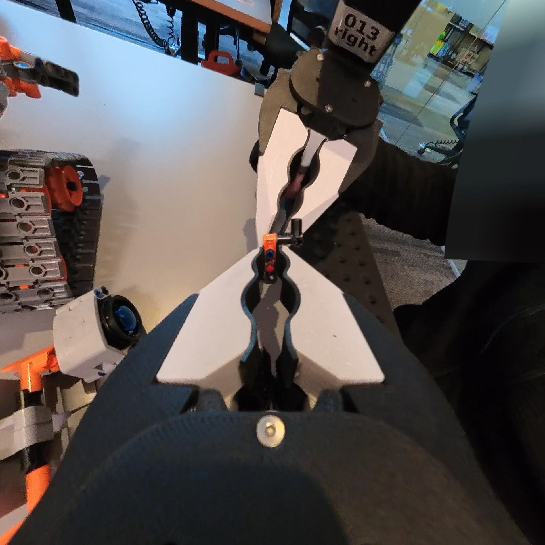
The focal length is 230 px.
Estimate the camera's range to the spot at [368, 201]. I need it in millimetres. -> Its depth is about 299 mm.
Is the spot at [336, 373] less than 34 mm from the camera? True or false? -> false
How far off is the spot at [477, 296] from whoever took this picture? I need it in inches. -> Depth: 9.7 in.
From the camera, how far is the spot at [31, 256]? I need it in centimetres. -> I'd estimate 12.4 cm.
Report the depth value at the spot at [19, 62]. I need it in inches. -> The spot at [19, 62] sits about 5.3 in away.
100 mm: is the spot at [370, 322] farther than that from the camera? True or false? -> false
